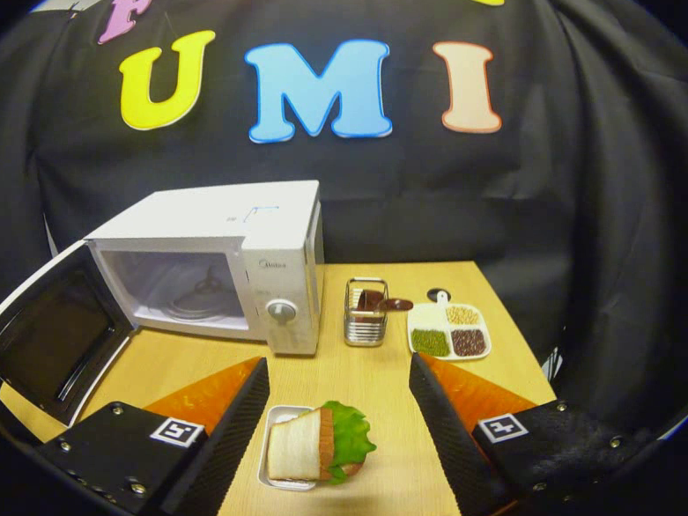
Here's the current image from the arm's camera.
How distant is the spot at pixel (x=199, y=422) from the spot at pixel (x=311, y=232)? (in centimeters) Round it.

The distance is about 38 centimeters.

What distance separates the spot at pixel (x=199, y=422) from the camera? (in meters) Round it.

Maybe 0.08 meters.

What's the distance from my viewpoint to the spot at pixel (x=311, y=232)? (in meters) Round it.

0.44 meters from the camera.

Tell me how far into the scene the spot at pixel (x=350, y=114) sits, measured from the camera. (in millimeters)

588 millimeters or so.

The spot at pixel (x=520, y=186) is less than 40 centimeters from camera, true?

no

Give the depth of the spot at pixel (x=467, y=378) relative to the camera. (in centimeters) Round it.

11 centimeters from the camera.

